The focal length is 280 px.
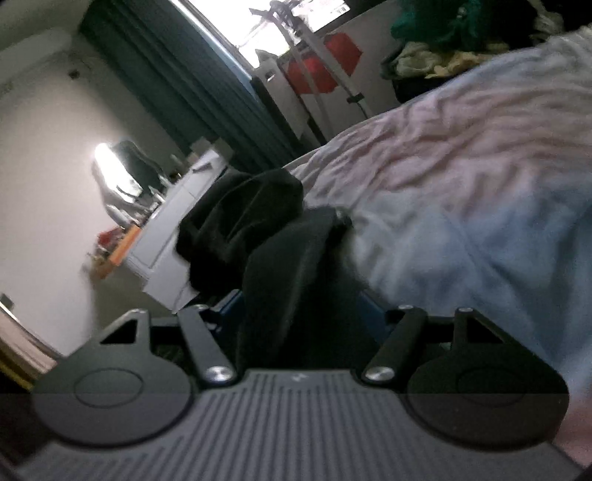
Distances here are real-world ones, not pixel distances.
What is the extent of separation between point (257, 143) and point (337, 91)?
2.809 feet

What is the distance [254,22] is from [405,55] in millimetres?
1066

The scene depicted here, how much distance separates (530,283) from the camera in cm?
16.7

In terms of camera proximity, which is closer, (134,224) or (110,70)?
(134,224)

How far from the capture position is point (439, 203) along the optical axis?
30.1 cm

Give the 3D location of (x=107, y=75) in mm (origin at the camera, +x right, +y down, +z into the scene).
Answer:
(-1566, -1267, 1535)

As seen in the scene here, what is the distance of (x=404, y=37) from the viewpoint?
102.1 centimetres

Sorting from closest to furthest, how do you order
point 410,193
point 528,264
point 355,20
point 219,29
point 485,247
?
1. point 528,264
2. point 485,247
3. point 410,193
4. point 355,20
5. point 219,29

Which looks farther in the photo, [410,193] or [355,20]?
[355,20]

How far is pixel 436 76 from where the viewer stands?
0.90m

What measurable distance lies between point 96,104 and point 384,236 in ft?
7.17

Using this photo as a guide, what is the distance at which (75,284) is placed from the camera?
1156 mm

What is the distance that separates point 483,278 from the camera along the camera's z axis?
0.677ft

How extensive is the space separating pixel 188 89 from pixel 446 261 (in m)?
1.98

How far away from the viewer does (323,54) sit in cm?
88.0

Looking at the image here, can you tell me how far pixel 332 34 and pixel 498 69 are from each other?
903 millimetres

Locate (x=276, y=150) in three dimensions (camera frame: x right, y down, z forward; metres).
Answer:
(-0.175, -0.569, 1.865)

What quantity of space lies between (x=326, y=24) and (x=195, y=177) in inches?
48.59

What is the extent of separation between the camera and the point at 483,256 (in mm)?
220

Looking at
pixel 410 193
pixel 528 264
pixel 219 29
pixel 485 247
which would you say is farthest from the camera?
pixel 219 29

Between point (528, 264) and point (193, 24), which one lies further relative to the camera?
point (193, 24)

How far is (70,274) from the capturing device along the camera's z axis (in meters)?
1.15

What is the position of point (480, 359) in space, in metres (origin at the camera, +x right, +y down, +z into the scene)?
(0.043, 0.031, 0.051)
